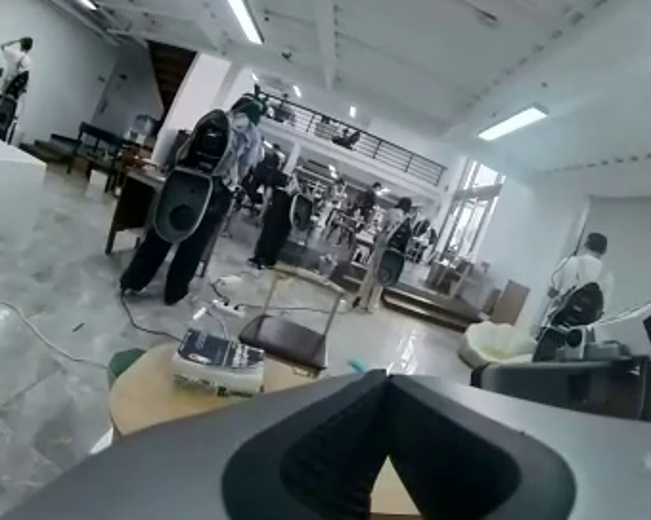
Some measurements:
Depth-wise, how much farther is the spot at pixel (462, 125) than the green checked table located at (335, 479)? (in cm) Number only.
can't see any green checked table
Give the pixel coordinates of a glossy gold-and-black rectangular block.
no glossy gold-and-black rectangular block in this image
Point to any table, then give the depth in cm.
(150, 394), 71cm
